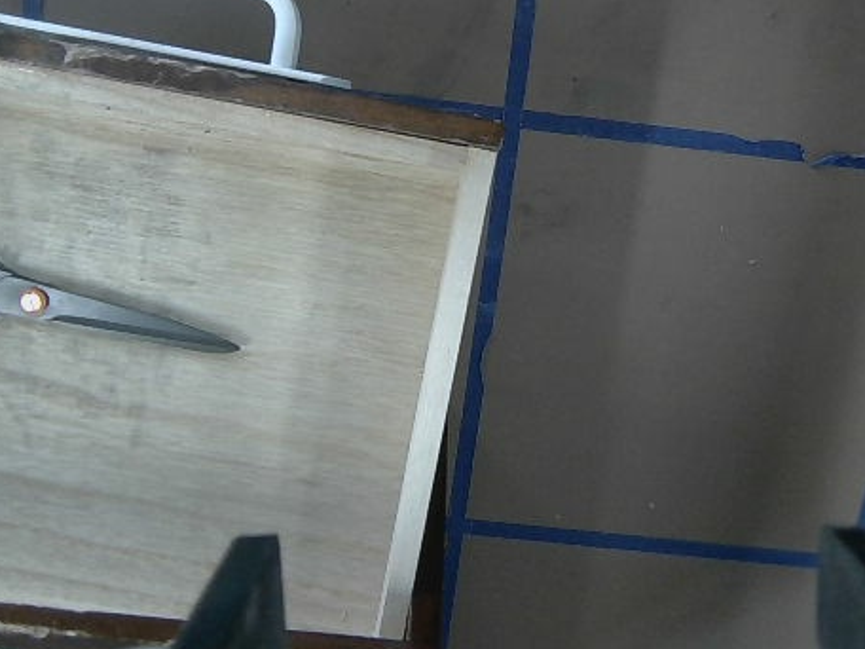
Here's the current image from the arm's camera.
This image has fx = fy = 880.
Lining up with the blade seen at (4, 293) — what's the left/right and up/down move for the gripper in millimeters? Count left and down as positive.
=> +196, -16
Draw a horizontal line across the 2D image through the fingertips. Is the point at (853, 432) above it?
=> yes
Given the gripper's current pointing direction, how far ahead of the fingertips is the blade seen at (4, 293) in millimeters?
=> 182
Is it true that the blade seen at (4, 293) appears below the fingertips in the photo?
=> no
